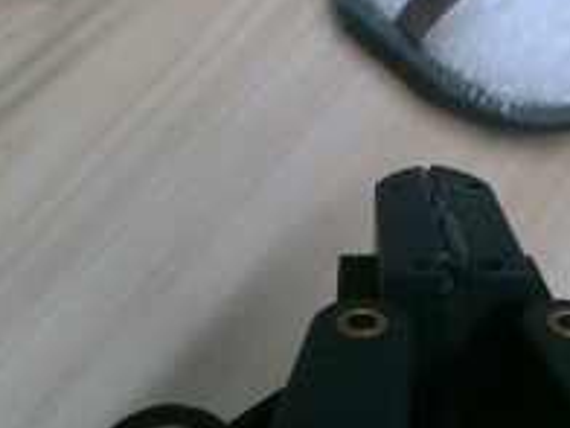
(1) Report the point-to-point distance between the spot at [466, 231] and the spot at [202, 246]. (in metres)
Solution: 0.074 m.
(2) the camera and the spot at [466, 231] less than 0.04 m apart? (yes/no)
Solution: No.
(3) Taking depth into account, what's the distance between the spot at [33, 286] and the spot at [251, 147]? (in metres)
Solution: 0.057 m.
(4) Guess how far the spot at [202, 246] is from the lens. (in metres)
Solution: 0.147 m.
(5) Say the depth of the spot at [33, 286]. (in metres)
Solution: 0.144 m.
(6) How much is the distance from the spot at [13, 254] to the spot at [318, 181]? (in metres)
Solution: 0.069 m.
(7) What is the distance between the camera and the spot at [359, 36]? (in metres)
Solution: 0.170 m.
